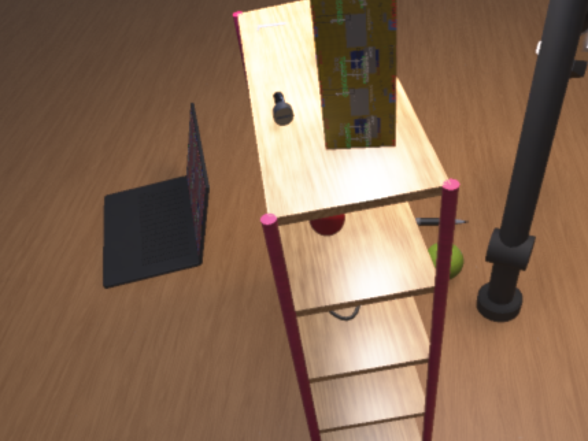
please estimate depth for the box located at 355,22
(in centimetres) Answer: The camera is 50.4cm from the box located at 355,22.
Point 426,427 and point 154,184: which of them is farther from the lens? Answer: Point 154,184 is deeper.
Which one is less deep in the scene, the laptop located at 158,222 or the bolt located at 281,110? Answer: The bolt, by the look of it.
